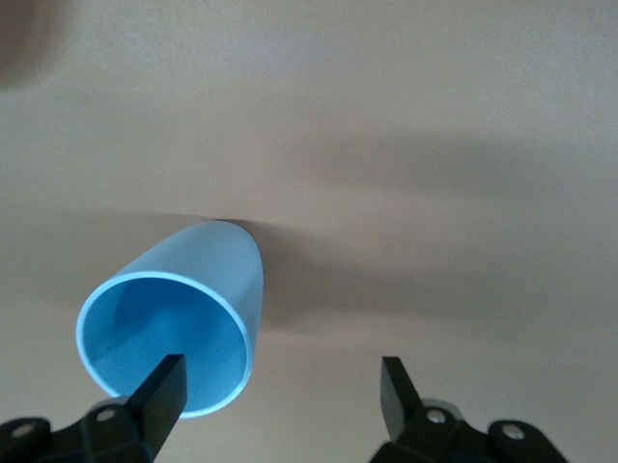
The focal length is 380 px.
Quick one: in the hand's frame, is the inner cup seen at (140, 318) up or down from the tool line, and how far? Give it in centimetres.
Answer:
0.8 up
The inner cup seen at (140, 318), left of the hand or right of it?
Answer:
left
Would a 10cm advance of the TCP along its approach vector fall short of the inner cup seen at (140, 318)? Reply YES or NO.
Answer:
NO
